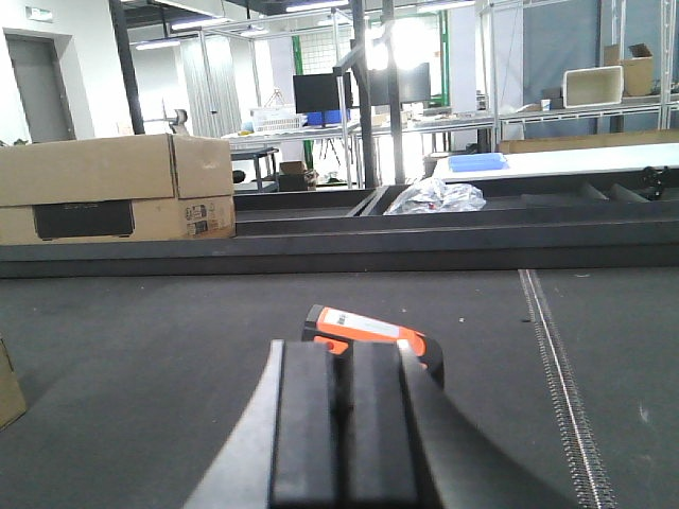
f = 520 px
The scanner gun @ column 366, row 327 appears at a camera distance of 39.0cm.
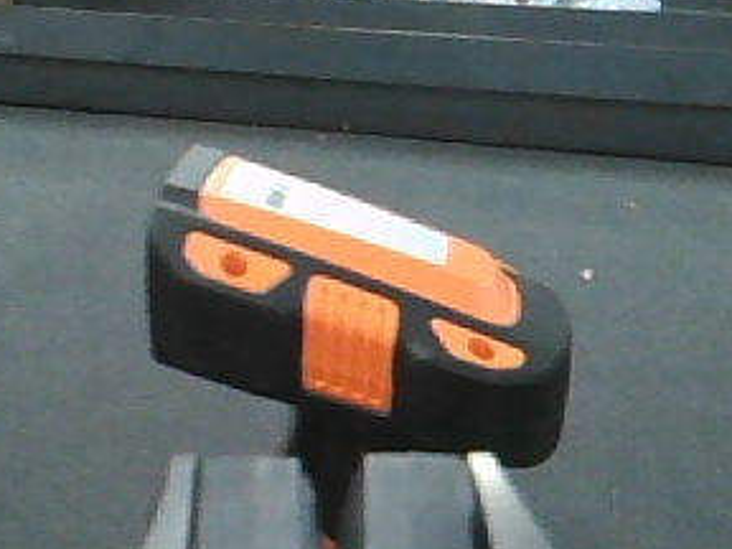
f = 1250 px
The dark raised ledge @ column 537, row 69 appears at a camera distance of 87.2cm.
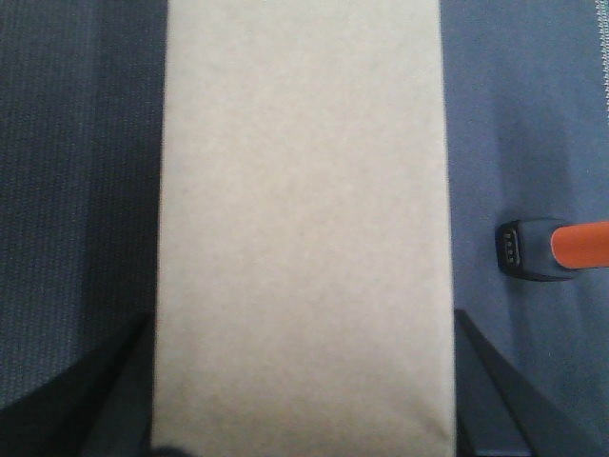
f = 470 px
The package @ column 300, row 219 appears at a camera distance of 7.9cm.
